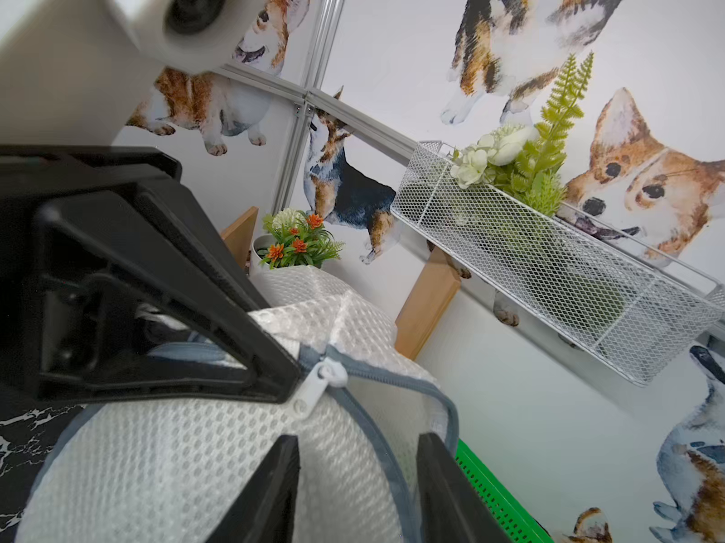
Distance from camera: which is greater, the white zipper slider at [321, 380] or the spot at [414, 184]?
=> the spot at [414, 184]
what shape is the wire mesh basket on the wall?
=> a long rectangular box
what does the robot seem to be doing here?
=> it looks like it's opening or closing the zipper on a white mesh bag.
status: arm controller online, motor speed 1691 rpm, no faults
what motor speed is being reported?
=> the motor speed is 1691 rpm.
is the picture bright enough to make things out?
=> yes, it's well lit and most things are easy to see.
